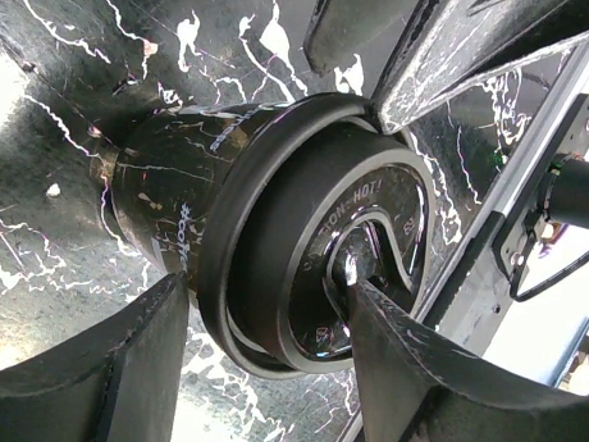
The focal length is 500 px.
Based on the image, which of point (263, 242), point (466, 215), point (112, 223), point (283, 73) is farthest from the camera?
point (466, 215)

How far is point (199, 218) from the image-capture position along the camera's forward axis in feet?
0.453

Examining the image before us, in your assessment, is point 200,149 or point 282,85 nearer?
point 200,149

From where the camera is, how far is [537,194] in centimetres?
48.7

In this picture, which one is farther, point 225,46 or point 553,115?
point 553,115

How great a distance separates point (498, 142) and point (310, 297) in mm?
345

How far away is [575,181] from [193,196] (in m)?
0.440

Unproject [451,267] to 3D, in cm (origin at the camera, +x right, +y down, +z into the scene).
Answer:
(13.3, 3.9, 42.9)

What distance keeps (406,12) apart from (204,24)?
0.295 ft

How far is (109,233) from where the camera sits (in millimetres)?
205

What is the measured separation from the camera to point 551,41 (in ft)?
0.450

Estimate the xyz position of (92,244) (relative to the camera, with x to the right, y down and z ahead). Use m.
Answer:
(-0.083, 0.009, 0.201)

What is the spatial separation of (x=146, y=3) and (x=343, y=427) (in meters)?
0.321

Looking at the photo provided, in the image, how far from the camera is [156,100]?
0.203 m

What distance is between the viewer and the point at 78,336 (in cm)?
9.3

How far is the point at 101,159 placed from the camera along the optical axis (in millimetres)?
194

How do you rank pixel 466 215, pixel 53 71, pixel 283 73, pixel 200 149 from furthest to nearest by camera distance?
pixel 466 215 → pixel 283 73 → pixel 53 71 → pixel 200 149

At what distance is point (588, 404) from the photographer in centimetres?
4.2

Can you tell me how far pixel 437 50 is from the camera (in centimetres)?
12.7

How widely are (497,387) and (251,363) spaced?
83 millimetres

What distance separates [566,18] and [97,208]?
0.567 ft

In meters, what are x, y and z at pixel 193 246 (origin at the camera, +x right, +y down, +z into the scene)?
(-0.028, 0.007, 0.140)

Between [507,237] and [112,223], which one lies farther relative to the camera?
[507,237]
